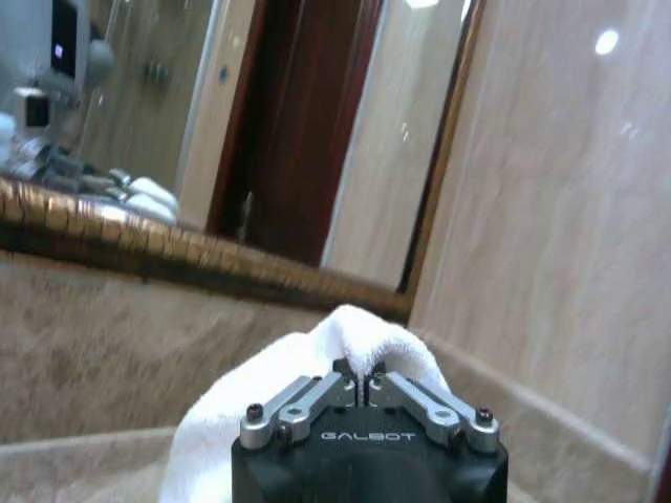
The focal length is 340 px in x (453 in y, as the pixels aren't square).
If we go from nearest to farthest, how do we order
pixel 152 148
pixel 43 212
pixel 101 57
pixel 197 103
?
pixel 43 212
pixel 101 57
pixel 197 103
pixel 152 148

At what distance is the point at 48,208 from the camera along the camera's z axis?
0.881 ft

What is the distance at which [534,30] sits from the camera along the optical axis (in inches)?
25.54

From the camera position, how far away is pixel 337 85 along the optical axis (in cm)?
110.8

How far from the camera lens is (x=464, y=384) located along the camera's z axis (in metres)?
0.621

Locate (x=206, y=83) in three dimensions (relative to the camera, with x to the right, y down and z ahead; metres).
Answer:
(-0.657, -0.632, 1.652)

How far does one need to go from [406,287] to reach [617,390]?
321mm

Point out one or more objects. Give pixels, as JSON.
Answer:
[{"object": "towel", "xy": [356, 341]}]

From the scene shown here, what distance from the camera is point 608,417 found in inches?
19.23

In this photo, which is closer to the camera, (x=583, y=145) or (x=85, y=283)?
(x=85, y=283)

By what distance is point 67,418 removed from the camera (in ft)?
0.987

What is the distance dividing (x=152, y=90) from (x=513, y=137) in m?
2.100

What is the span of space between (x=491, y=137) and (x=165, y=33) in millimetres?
2070

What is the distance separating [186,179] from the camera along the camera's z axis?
166.5 cm

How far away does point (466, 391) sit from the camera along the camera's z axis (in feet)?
2.021

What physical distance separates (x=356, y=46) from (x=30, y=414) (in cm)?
95.1

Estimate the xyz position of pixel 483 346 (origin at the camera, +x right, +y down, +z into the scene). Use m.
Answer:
(0.261, 0.124, 0.624)
